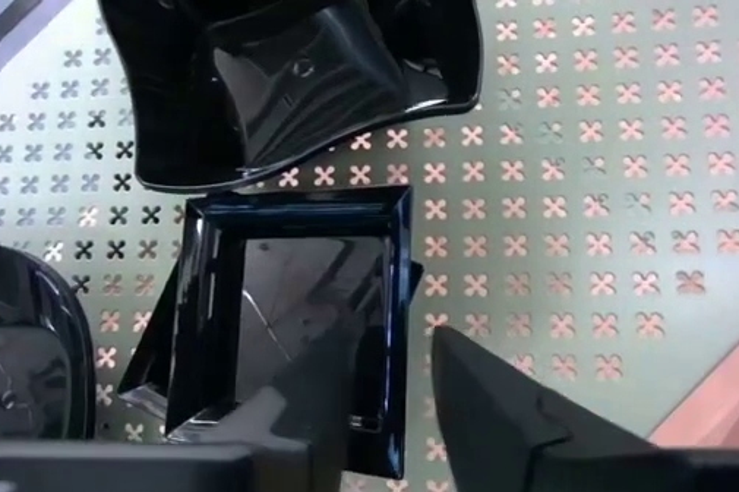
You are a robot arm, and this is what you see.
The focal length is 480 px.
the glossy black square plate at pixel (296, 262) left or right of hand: left
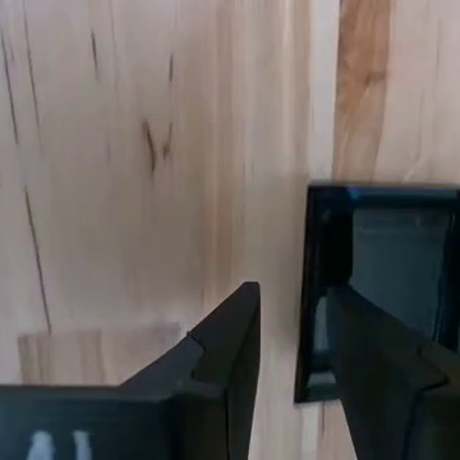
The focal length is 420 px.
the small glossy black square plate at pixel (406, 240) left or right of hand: right
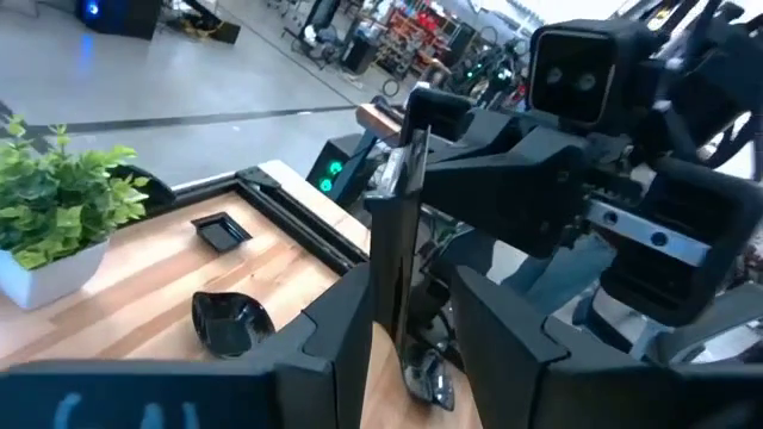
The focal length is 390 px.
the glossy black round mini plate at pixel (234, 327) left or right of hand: left
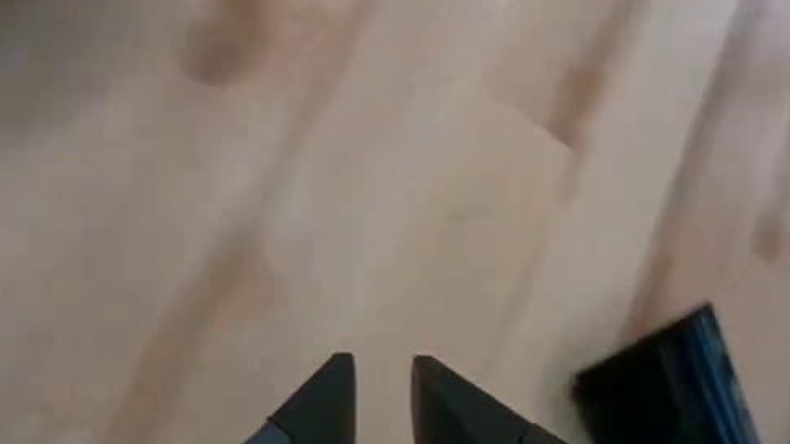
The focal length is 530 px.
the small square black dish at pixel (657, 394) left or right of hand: right
